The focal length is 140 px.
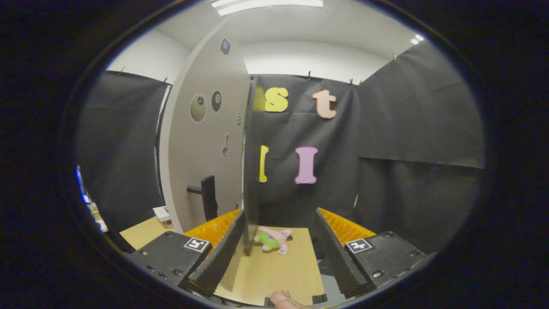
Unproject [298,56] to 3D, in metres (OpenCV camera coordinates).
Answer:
(0.208, -1.258, 1.086)

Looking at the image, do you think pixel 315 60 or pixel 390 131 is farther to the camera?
pixel 315 60

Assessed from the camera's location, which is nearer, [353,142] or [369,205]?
[369,205]

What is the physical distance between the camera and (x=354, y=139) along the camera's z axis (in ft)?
3.057

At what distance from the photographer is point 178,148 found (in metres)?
0.129

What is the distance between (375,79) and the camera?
637mm

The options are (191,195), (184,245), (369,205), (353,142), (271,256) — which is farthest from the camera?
(353,142)

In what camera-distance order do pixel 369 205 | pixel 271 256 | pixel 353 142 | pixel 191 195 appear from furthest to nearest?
pixel 353 142, pixel 369 205, pixel 271 256, pixel 191 195

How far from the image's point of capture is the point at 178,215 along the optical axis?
0.395ft

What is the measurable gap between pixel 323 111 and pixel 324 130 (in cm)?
17.2

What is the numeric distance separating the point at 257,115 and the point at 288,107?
1.693 feet

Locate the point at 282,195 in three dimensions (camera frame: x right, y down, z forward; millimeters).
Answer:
(28, 314, 1041)

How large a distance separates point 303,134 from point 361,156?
464 millimetres

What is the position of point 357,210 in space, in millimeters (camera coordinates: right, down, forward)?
(599, 440, 883)

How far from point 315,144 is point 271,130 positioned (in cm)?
34.3

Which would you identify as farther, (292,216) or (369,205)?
(292,216)

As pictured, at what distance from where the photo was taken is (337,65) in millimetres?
1026

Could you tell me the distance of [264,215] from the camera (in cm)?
107.7

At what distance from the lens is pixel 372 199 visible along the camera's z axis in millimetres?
750

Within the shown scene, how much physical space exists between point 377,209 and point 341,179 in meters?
0.380

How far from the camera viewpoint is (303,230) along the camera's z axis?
33.14 inches

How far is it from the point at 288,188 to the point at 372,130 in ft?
2.502

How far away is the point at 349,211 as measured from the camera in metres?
0.959
